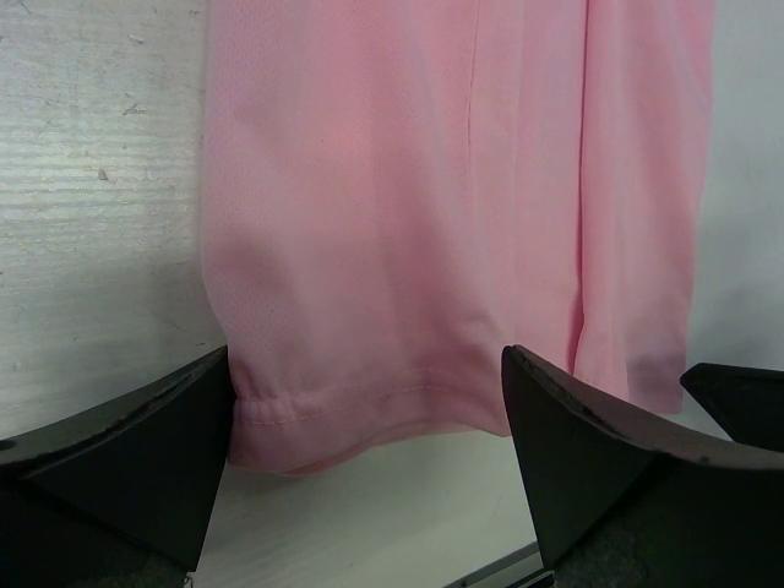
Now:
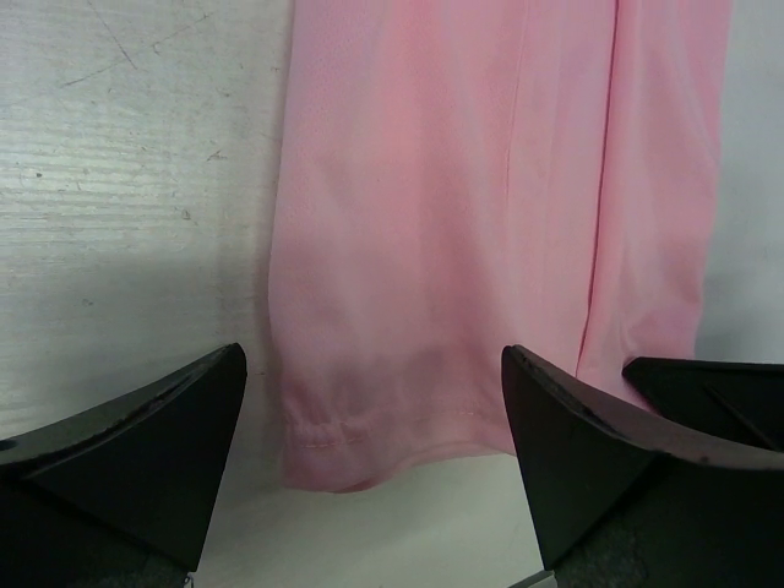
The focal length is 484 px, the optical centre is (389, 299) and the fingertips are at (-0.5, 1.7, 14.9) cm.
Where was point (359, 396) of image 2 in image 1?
[313, 372]
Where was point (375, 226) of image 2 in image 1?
[321, 190]
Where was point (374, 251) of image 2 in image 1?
[321, 218]
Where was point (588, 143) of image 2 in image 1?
[564, 92]
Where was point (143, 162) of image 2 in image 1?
[49, 118]
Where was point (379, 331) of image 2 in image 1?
[331, 303]
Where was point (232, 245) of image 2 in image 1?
[159, 208]
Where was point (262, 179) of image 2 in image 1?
[189, 134]
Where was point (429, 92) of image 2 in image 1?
[374, 41]
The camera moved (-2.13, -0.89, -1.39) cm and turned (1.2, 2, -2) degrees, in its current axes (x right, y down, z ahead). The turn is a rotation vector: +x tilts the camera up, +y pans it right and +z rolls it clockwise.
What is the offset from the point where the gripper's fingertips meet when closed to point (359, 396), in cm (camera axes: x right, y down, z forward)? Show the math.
In image 1: (313, 372)
Lens distortion: small
Corrected for the turn = (313, 372) rotated by (-1.2, -2, 2) degrees = (293, 380)
Disparity in x = 293 - 359 = -66 px
Pixels from centre = 293 - 389 = -96 px
Depth = (focal length * move right - pixels from centre * move ahead) / disparity = (484 * (-2.13) - (-96) * (-1.39)) / (-66) = (-1030.92 - 133.44) / (-66) = -1164.36 / (-66) = 17.6 cm
Right of the camera = (x - centre x) * depth / focal length = (359 - 389) * 17.6 / 484 = -1.1 cm
Down from the camera = (y - centre y) * depth / focal length = (396 - 299) * 17.6 / 484 = 3.5 cm
Offset = (right, down, depth) - fingertips = (-1.1, 3.5, 17.6) - (-0.5, 1.7, 14.9) = (-0.6, 1.8, 2.7) cm
If I closed now, would that point be between the fingertips? no
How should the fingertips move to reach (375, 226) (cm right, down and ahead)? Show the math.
In image 1: (321, 190)
Lens distortion: small
Corrected for the turn = (321, 190) rotated by (-1.2, -2, 2) degrees = (308, 197)
Disparity in x = 308 - 375 = -67 px
Pixels from centre = 308 - 389 = -81 px
Depth = (focal length * move right - pixels from centre * move ahead) / disparity = (484 * (-2.13) - (-81) * (-1.39)) / (-67) = (-1030.92 - 112.59) / (-67) = -1143.51 / (-67) = 17.1 cm
Right of the camera = (x - centre x) * depth / focal length = (375 - 389) * 17.1 / 484 = -0.5 cm
Down from the camera = (y - centre y) * depth / focal length = (226 - 299) * 17.1 / 484 = -2.6 cm
Offset = (right, down, depth) - fingertips = (-0.5, -2.6, 17.1) - (-0.5, 1.7, 14.9) = (0.0, -4.3, 2.2) cm
If I closed now, would that point be between the fingertips? no
